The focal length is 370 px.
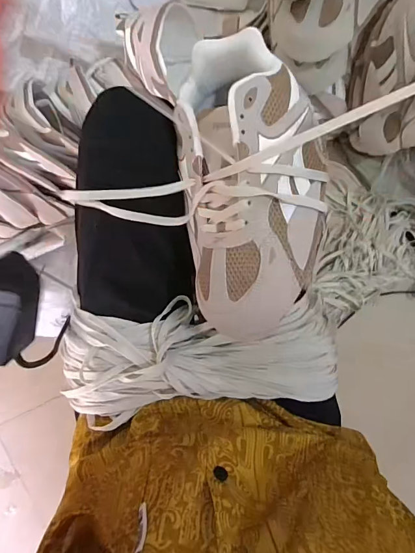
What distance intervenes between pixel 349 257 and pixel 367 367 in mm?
294

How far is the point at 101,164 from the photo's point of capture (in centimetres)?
37.0

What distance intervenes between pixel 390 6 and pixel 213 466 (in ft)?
2.033

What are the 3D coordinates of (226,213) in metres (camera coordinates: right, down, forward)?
(0.016, -0.053, 0.307)

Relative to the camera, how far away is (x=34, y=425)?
0.804m

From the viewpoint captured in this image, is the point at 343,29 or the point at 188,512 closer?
the point at 188,512

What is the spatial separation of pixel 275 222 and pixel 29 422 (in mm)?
765

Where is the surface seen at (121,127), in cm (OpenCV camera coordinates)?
(-8.8, -15.1, 37.2)

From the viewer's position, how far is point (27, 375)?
0.799 m

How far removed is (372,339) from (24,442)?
810 millimetres

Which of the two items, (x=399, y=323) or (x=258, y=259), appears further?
(x=399, y=323)

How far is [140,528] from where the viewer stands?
0.239 metres

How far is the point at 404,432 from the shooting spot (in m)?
0.780

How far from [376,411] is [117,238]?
0.752 m

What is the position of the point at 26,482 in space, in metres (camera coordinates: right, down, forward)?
(-0.389, 0.442, 0.784)

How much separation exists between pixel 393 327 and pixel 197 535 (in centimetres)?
70.7

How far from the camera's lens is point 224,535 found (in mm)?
247

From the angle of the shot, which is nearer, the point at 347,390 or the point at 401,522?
the point at 401,522

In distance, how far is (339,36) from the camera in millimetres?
508

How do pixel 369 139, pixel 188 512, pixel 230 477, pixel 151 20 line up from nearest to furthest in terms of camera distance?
pixel 188 512
pixel 230 477
pixel 151 20
pixel 369 139

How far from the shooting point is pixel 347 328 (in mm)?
877

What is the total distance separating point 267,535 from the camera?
0.257 meters

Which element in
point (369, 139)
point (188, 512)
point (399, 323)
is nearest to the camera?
point (188, 512)
